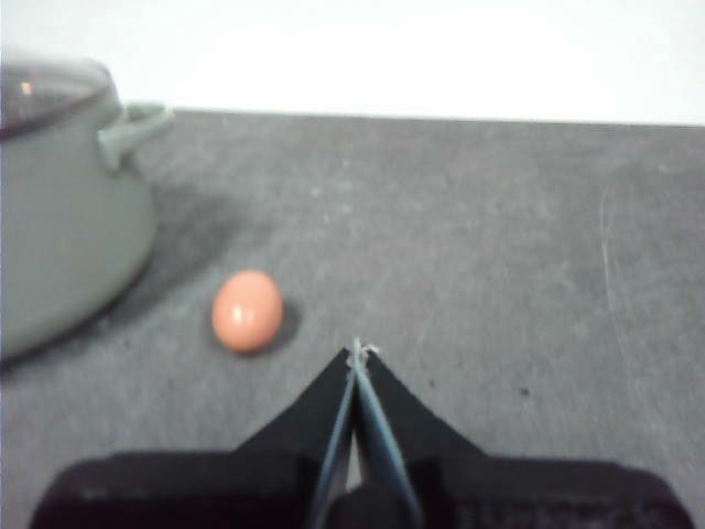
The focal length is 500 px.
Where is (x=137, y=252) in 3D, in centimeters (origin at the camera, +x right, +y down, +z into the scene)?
(-15.6, -0.7, 34.7)

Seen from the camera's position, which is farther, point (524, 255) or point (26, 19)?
point (26, 19)

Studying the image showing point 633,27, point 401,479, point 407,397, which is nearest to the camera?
point 401,479

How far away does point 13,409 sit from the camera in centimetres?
27.8

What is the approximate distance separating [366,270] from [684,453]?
0.23 meters

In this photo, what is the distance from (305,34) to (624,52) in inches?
16.57

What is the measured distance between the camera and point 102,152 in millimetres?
302

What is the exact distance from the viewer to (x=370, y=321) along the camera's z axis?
1.117 feet

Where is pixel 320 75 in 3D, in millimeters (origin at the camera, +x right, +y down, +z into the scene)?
(-60, -272, 721)

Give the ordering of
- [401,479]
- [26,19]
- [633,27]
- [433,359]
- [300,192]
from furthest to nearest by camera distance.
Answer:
[26,19] → [633,27] → [300,192] → [433,359] → [401,479]

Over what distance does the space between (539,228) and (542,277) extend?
7.9 cm

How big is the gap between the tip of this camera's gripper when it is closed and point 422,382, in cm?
16.8

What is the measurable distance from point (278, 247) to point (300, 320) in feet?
0.34

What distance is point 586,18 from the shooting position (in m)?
0.63

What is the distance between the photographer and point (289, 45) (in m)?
0.70

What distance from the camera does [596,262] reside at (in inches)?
15.64

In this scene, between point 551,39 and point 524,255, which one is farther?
point 551,39

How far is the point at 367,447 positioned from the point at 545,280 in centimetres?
30.5

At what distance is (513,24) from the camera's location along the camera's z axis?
645 millimetres

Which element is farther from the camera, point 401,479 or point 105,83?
point 105,83

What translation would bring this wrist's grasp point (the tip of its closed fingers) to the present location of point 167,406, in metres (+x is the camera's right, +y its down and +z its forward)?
(-0.108, 0.055, 0.146)

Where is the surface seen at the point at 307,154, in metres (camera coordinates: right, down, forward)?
(-0.066, -0.133, 0.610)

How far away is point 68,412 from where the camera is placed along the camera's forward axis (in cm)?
27.6

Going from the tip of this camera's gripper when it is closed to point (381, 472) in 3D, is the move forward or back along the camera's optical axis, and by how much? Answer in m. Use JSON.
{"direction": "back", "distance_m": 0.042}

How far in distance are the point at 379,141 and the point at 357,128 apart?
62 millimetres

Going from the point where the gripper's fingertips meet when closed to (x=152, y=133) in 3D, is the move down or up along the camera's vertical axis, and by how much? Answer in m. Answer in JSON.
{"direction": "up", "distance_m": 0.107}

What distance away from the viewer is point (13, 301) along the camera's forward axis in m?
0.27
